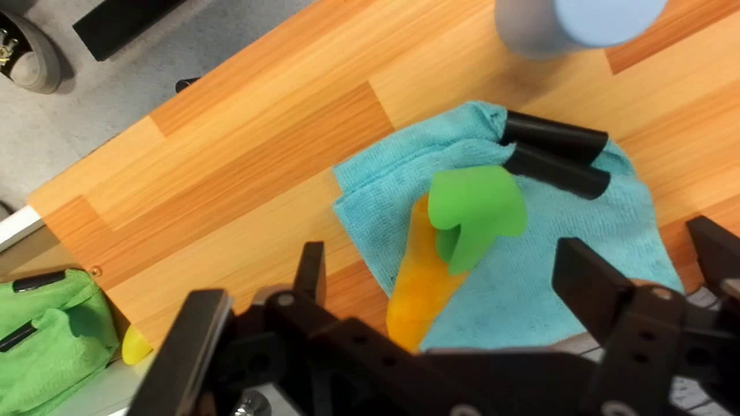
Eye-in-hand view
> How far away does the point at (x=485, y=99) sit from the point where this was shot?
23.8 cm.
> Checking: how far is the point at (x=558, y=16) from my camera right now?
15.7 cm.
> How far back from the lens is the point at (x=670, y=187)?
24.2 cm.
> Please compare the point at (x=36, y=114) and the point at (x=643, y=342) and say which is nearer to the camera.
The point at (x=643, y=342).
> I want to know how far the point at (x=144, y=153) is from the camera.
26.3 cm.
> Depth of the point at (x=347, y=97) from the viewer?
24.4 cm.
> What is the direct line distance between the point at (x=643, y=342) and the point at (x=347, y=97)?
19.6 cm.
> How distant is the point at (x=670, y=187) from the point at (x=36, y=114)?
108.2 cm.
